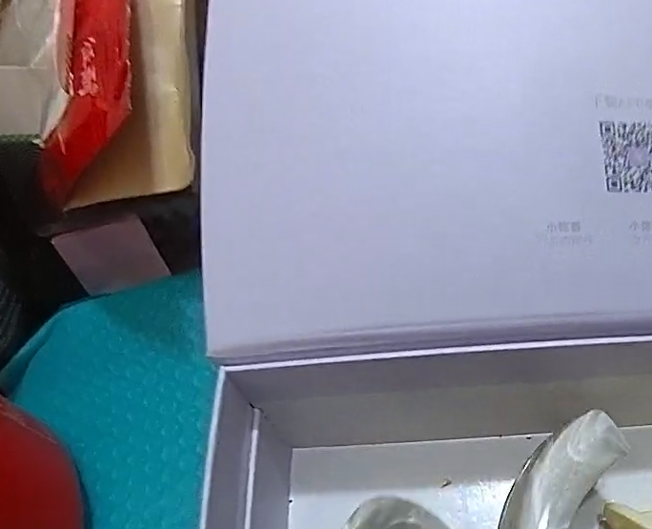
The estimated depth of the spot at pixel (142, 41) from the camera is 18.9 centimetres.
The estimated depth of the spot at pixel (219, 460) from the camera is 13.6 centimetres.
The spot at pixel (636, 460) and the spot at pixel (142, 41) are 21.6 centimetres apart.
